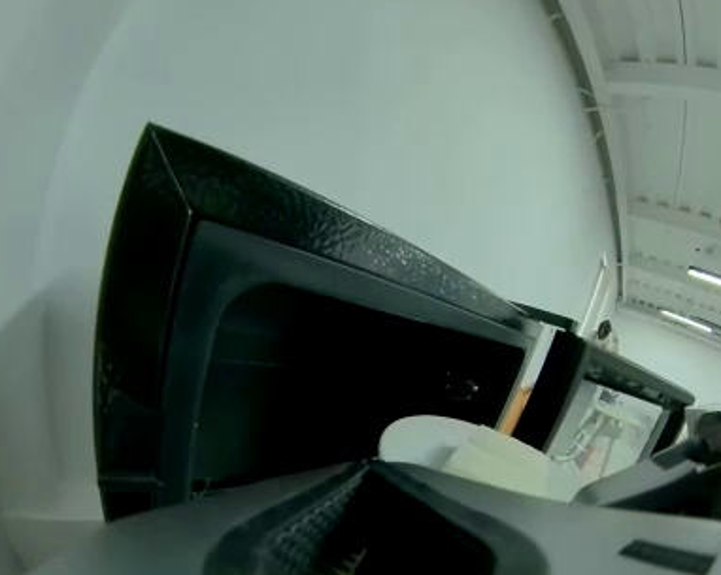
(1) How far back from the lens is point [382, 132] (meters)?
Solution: 0.636 meters.
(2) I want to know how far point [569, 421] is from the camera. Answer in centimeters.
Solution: 26.2 centimeters.
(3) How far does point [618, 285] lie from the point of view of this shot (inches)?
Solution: 139.9 inches.
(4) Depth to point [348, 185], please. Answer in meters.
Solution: 0.617 meters.
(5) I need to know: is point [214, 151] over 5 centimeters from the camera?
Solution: Yes.
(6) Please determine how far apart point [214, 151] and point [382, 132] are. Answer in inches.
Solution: 26.0 inches.
